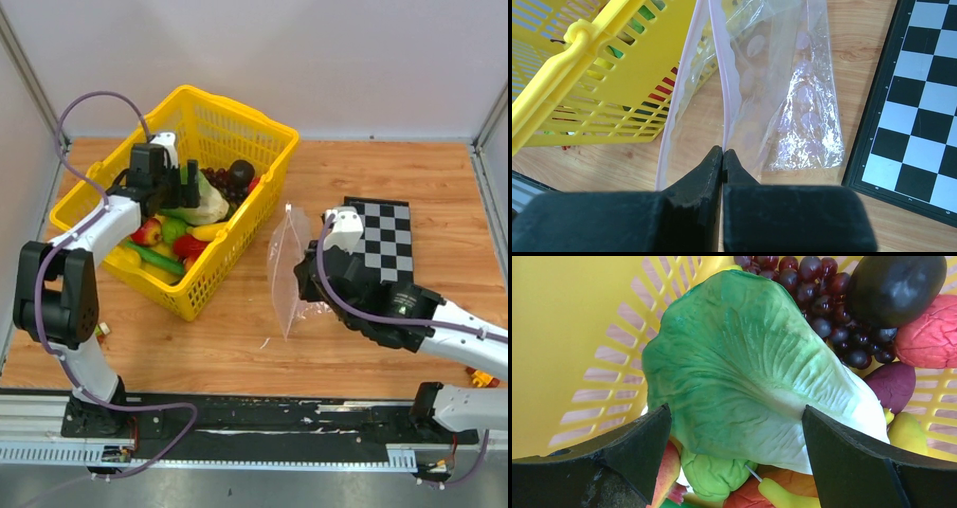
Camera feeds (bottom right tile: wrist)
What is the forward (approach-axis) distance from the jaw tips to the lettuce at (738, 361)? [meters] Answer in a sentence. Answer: The along-axis distance from the fingertips to the lettuce at (738, 361) works out to 0.015 meters.
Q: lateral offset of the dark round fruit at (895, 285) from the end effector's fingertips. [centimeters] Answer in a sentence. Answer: With respect to the gripper tips, the lateral displacement of the dark round fruit at (895, 285) is 11.3 centimeters right.
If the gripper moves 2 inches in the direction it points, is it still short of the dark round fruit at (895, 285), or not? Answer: yes
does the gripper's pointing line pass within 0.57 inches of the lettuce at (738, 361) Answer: no
